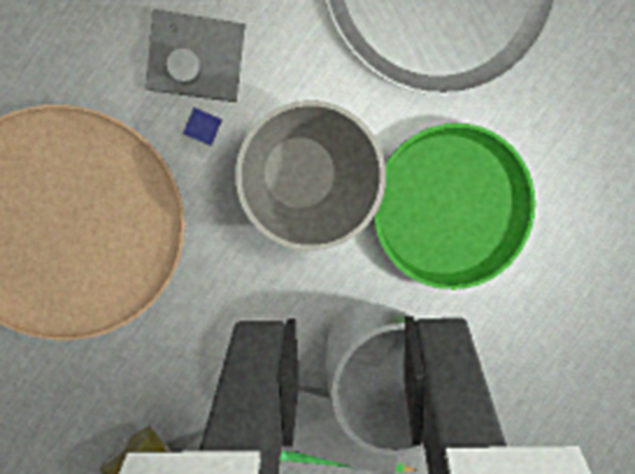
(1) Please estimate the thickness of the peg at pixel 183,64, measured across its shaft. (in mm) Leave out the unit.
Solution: 22
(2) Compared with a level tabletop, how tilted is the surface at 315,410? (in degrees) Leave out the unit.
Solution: 19
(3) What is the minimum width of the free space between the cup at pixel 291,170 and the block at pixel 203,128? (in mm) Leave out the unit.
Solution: 31
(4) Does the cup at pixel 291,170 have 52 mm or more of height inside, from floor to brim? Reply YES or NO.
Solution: YES.
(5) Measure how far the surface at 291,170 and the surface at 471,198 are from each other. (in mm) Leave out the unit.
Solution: 142
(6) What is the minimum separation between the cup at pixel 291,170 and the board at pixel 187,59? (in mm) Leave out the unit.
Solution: 35
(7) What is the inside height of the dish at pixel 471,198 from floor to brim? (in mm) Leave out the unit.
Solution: 25
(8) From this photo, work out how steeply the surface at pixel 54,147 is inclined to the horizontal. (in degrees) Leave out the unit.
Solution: 0
